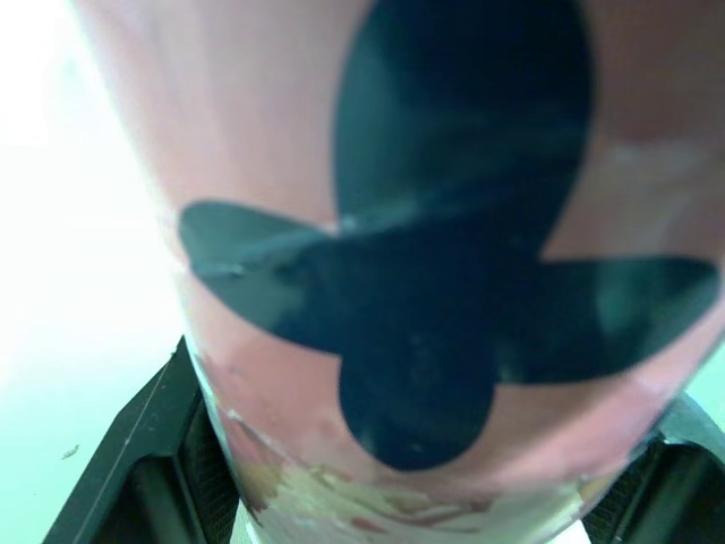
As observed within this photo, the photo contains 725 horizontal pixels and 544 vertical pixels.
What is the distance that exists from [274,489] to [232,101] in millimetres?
53

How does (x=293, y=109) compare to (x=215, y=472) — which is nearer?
(x=293, y=109)

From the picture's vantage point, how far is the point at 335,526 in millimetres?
63

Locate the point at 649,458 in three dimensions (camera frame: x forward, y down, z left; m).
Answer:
(0.063, 0.027, -0.041)

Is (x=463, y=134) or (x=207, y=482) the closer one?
(x=463, y=134)

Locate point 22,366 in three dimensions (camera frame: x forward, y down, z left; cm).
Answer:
(11.5, 2.5, 8.9)

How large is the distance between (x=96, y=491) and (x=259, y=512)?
2.6 centimetres

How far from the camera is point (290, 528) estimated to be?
0.068 meters

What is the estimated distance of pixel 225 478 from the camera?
7.2cm

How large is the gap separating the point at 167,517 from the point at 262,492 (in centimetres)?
1.3

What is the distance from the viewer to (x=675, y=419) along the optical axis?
0.208 feet

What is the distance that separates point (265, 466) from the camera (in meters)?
0.064

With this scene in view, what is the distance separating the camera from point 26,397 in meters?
0.111

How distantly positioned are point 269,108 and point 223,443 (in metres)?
0.050

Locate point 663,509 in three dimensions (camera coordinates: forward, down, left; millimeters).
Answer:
(62, 34, -42)

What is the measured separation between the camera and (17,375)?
0.372 feet

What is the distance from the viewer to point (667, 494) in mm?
62

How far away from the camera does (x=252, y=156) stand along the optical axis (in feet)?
0.160
